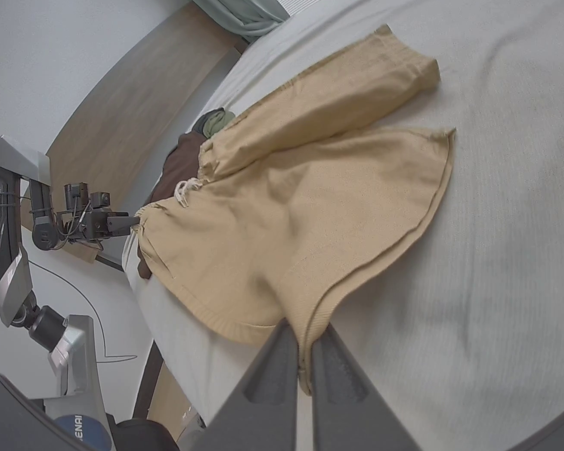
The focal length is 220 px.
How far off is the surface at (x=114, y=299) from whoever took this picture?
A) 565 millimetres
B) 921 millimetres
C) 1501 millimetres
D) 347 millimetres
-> B) 921 millimetres
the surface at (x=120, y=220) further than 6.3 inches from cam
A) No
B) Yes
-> B) Yes
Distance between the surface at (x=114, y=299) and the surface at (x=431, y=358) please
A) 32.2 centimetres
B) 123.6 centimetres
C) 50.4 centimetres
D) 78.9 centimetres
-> B) 123.6 centimetres
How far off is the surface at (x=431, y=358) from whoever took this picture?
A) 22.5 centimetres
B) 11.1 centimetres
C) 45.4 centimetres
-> B) 11.1 centimetres
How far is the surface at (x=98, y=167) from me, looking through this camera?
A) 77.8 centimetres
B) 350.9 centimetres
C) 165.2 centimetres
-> A) 77.8 centimetres
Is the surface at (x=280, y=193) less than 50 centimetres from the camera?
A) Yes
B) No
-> A) Yes
